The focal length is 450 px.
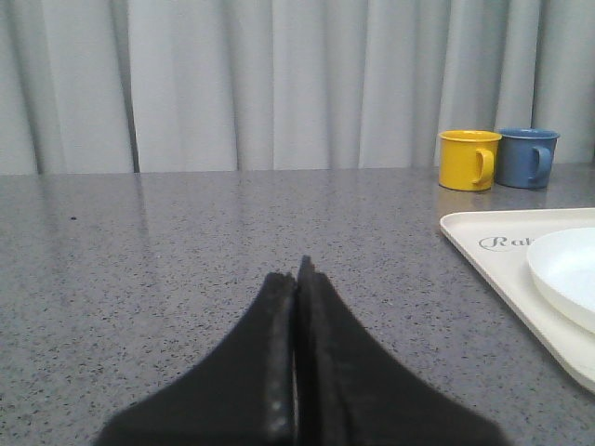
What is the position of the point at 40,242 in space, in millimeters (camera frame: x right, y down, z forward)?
(-252, 40, 450)

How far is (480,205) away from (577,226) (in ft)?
0.34

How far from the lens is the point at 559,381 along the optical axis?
247mm

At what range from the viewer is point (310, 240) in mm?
442

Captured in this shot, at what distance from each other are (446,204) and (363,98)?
23.2 cm

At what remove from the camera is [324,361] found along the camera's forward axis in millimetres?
77

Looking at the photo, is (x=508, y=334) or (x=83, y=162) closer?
(x=508, y=334)

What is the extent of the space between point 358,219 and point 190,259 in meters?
0.19

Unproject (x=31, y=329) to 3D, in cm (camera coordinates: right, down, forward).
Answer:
(-17.7, 8.4, 30.4)

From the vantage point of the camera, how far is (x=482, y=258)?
1.274ft

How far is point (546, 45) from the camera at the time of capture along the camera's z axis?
2.276ft

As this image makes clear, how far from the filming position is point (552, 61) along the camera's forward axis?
692 millimetres

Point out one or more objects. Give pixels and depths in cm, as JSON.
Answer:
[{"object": "tray", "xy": [483, 255], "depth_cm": 39.7}]

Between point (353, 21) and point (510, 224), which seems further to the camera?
point (353, 21)

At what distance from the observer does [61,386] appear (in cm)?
25.1

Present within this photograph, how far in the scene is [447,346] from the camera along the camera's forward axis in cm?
27.8

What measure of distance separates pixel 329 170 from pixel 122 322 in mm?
462

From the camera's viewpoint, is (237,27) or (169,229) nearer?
(169,229)
